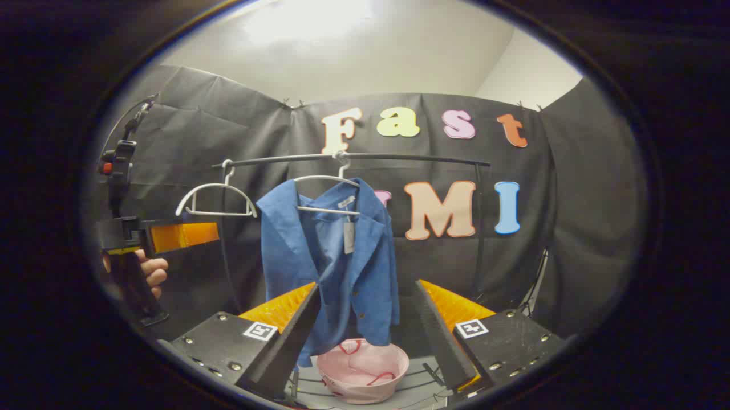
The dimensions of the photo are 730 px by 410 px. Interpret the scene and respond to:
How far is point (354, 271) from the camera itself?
470 millimetres

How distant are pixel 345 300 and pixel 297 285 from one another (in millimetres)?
224

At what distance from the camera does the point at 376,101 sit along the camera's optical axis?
96.3 cm

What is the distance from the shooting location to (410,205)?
33.09 inches

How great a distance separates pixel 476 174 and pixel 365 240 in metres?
0.45

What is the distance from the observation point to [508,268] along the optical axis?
69.9cm

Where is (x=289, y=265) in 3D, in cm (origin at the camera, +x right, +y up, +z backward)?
(-14.4, -11.8, -30.5)

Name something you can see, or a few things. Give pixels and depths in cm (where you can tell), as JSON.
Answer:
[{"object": "black horizontal rail", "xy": [396, 157], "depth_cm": 50.4}, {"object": "pale pink round laundry hamper", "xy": [363, 370]}, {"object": "white wire hanger", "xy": [328, 177]}, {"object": "empty white plastic hanger", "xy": [214, 199]}, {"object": "blue corduroy jacket", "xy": [331, 256], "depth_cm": 43.9}]

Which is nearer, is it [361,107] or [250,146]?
[250,146]

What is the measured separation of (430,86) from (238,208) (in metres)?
2.02

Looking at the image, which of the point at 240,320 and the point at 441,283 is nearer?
the point at 240,320

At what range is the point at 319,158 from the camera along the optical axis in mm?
484

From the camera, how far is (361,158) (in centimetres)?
49.8

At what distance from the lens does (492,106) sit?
0.78 m

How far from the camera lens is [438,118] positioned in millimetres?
867

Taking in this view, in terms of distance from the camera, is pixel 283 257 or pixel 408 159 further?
pixel 408 159

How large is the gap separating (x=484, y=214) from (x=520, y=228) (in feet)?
0.82

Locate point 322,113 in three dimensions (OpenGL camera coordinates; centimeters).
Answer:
(-29.2, 73.1, -102.9)
